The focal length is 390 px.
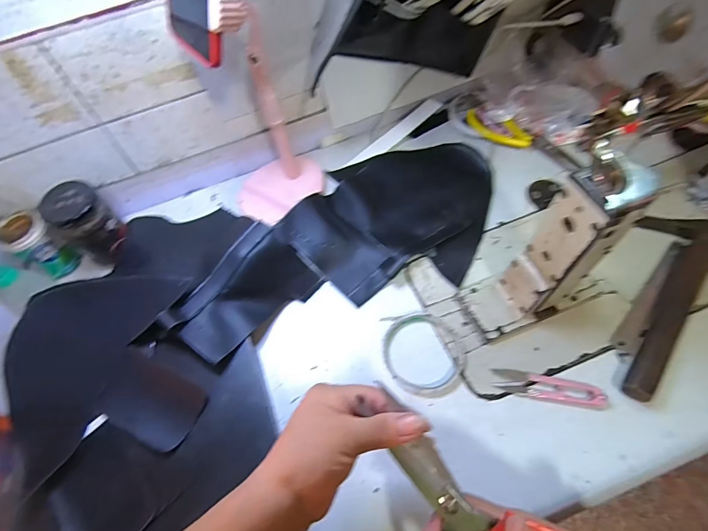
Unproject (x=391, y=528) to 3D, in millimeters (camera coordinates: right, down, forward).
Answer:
(33, 235, 336)

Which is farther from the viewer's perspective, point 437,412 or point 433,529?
point 437,412

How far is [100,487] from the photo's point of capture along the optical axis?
1.109 feet

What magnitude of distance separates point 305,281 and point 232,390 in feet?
0.49

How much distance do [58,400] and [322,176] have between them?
40.3 cm

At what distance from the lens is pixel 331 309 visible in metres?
0.45

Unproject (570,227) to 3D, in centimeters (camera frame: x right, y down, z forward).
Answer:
(17.4, -3.0, 32.0)

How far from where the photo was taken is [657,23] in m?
0.20

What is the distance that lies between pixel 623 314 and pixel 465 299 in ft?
0.54

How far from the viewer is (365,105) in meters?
0.57

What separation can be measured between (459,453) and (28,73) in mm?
579

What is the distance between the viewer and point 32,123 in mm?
431

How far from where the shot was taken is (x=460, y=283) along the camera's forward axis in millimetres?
455

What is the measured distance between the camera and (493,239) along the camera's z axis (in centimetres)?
48.4

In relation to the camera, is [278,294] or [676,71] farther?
[278,294]

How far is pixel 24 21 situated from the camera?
0.36 metres

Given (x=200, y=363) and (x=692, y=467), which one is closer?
(x=200, y=363)

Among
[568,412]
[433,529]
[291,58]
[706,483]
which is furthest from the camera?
[706,483]

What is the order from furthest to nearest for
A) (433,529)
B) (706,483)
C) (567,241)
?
(706,483), (567,241), (433,529)

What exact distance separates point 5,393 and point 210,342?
9.34 inches

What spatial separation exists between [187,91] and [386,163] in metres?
0.27

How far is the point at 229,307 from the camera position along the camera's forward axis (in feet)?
1.39

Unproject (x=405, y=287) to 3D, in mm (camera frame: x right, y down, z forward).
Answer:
(61, 27, 459)
